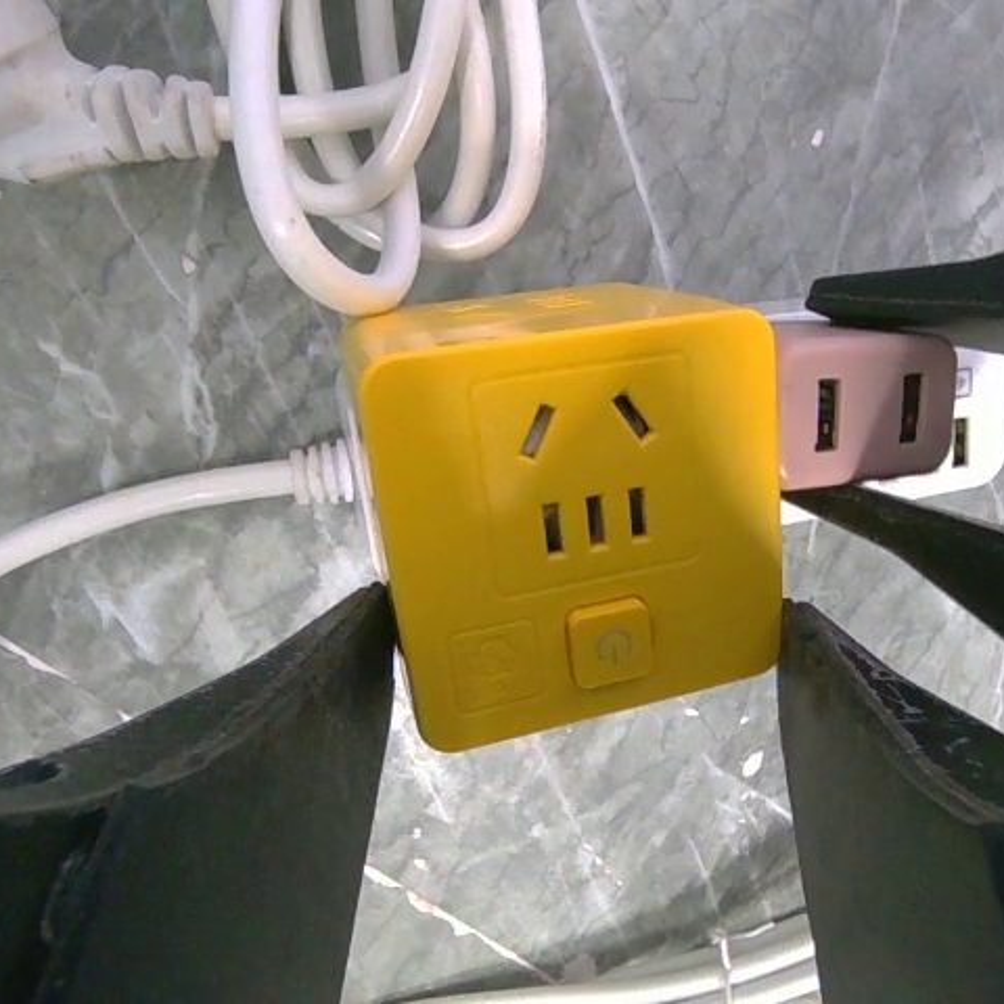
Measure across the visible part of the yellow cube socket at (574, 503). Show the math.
Real size ≈ 5.8 cm
Endpoints: (379, 538), (777, 467)
Size in the image = √((777 - 379)² + (538 - 467)²) = 404 px
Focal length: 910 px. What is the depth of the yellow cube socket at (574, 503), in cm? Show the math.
Depth = focal length · real size / size in the image = 910 · 5.8 / 404 = 13.1 cm
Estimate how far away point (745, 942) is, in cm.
24.9
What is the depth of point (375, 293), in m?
0.150
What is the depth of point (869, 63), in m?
0.224
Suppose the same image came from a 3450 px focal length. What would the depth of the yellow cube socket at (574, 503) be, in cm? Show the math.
Depth = focal length · real size / size in the image = 3450 · 5.8 / 404 = 49.5 cm
